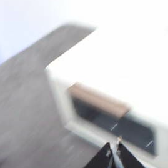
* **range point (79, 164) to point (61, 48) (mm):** 514
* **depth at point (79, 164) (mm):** 624
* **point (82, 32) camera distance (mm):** 1100
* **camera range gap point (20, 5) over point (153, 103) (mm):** 820
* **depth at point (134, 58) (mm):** 538
